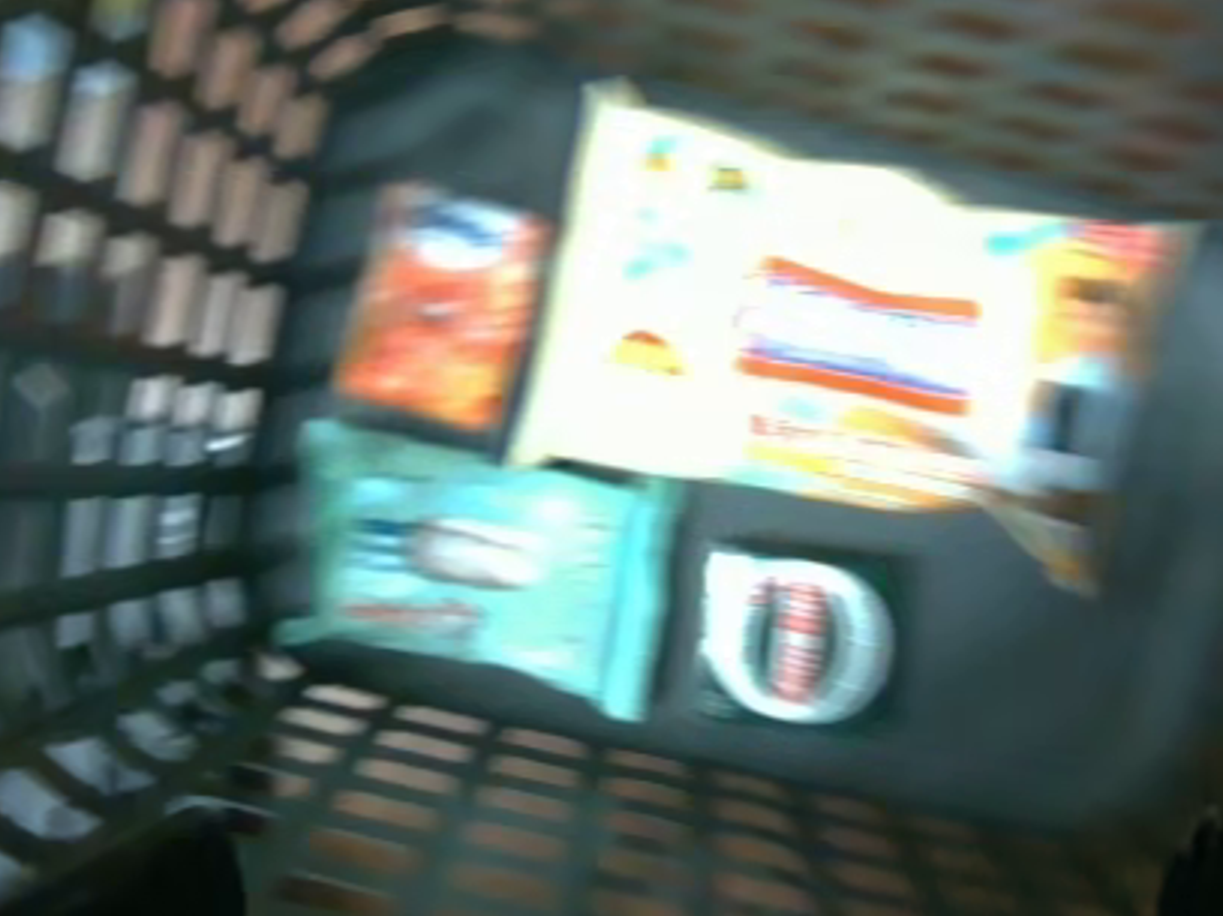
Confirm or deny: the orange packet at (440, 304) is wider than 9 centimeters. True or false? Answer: false
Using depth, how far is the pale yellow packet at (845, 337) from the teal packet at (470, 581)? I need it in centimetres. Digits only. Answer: 15.2
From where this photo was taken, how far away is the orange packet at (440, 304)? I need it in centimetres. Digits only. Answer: 32.6
